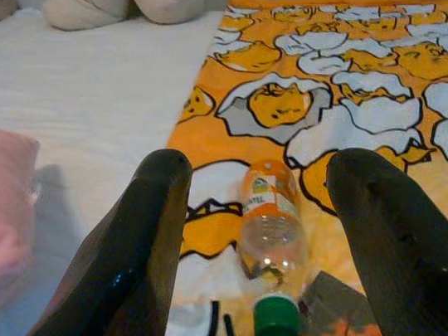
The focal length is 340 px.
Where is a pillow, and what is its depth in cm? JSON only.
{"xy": [2, 155], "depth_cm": 31.4}
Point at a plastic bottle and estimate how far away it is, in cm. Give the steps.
Location: (273, 245)
Endpoints: (237, 248), (307, 248)
Apparent size = 307 - 237 = 70 px
Real size ≈ 5.8 cm
Depth = focal length · real size / apparent size = 340 · 5.8 / 70 = 28.2 cm
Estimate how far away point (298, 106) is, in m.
0.539
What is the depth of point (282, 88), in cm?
59.5
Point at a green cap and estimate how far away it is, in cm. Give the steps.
Location: (277, 317)
Endpoints: (254, 315), (299, 315)
Apparent size = 299 - 254 = 45 px
Real size ≈ 2.9 cm
Depth = focal length · real size / apparent size = 340 · 2.9 / 45 = 21.9 cm
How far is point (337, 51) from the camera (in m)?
0.732
